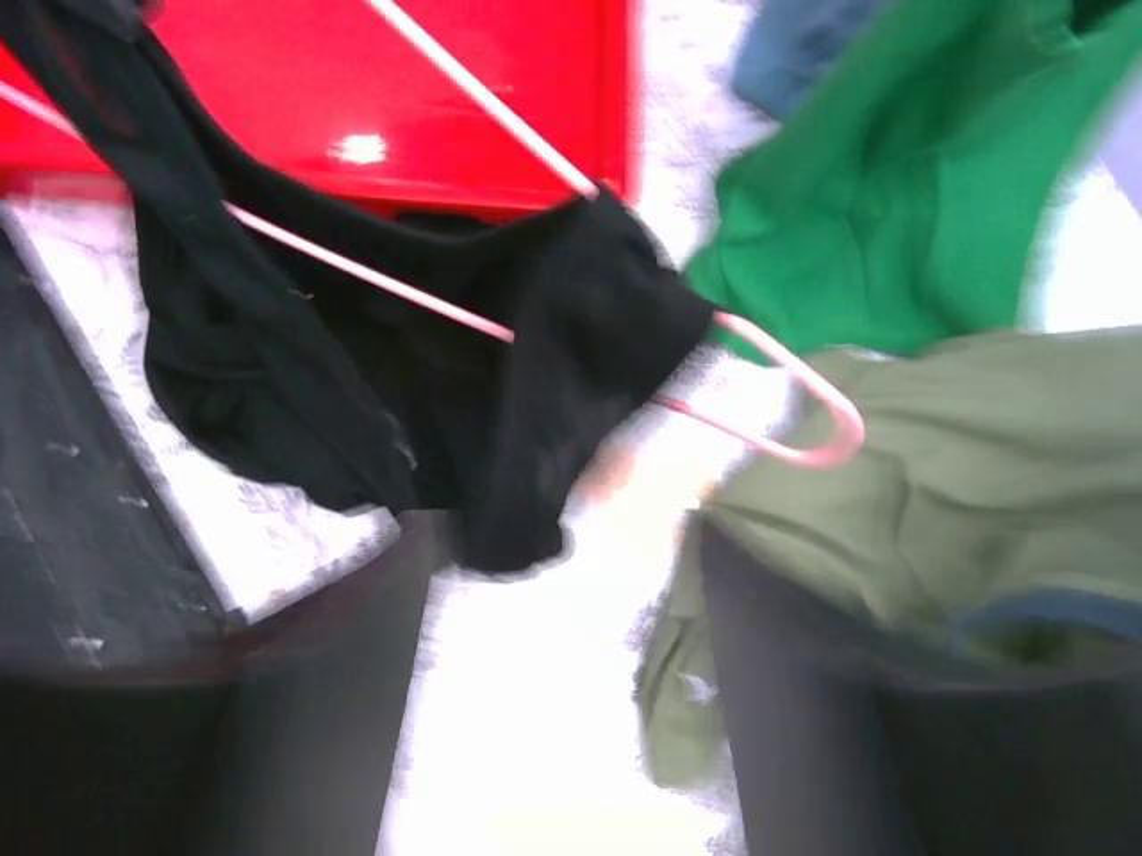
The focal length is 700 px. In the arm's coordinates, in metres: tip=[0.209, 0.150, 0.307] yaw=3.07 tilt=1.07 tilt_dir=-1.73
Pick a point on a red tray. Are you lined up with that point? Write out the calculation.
Red tray: at (311, 81)
Going straight down, the gripper lands at: (495, 556)
Error right in the picture ≈ -0.130 m
Error up in the picture ≈ 0.308 m
Picture right, in the arm's axes = (cos(yaw), sin(yaw)) = (cos(3.07), sin(3.07)) = (-0.997, 0.072)
Picture up, in the arm's axes = (-sin(yaw), cos(yaw)) = (-0.072, -0.997)
Move = error right * picture right + error up * picture up = -0.130 * (-0.997, 0.072) + 0.308 * (-0.072, -0.997) = (0.107, -0.316) m
Target = tip + move = (0.209, 0.150) + (0.107, -0.316) = (0.316, -0.166) m
Distance to move = sqrt(0.107^2 + (-0.316)^2) = 0.334 m
Lined up (within 0.02 m)? 0.334 >= 0.02, so no
